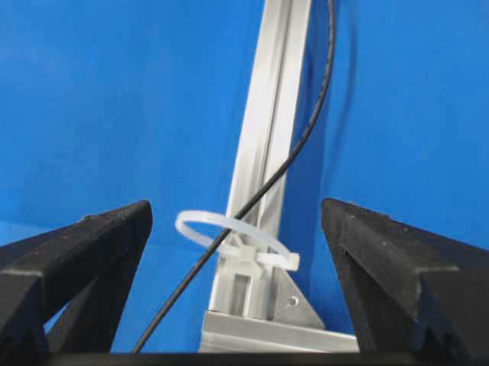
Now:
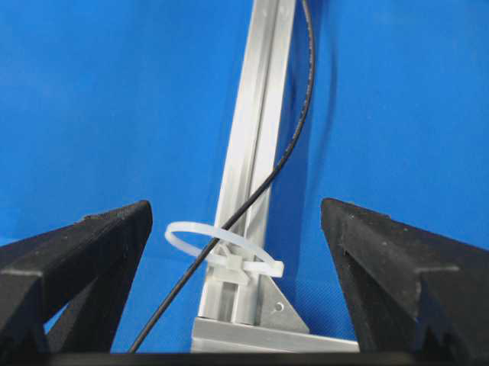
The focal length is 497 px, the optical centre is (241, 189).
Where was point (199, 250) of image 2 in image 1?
[211, 240]
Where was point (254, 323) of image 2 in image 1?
[267, 318]
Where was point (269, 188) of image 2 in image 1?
[284, 175]
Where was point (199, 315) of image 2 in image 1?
[210, 308]
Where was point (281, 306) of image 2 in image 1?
[295, 301]
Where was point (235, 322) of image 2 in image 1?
[247, 317]
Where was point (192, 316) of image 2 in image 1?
[202, 309]
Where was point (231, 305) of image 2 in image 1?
[243, 298]
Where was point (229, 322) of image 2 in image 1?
[241, 317]
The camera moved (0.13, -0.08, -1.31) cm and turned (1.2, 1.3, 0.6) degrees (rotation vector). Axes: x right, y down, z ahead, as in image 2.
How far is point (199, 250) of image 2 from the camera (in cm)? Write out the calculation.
Match in image 1: (211, 240)
Lens distortion: small
Corrected for the turn = (211, 240) rotated by (-1.2, -1.3, -0.6) degrees = (200, 251)
Shift in x = 200 - 199 = 1 px, too small to triangulate
Depth by eye ≈ 26.1 cm
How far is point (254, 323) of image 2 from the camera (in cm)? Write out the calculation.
Match in image 1: (267, 318)
Lens distortion: small
Corrected for the turn = (267, 318) rotated by (-1.2, -1.3, -0.6) degrees = (257, 329)
Shift in y = 329 - 323 = 6 px, too small to triangulate
Depth by eye ≈ 25.9 cm
